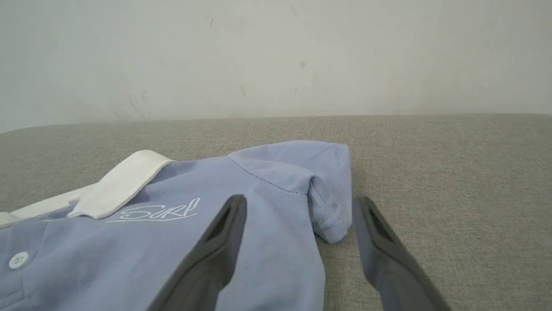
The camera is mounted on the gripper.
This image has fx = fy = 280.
The estimated depth of the garment at column 110, row 260 from the camera is 19 centimetres.
Compared with the point at column 320, row 152, the point at column 220, row 65 is farther from the lens by 28 centimetres.
Seen from the camera, the point at column 266, row 269 lies at a depth of 17 centimetres.
In this photo, of the point at column 92, row 107 and the point at column 310, row 261, the one closer to the camera is the point at column 310, row 261.
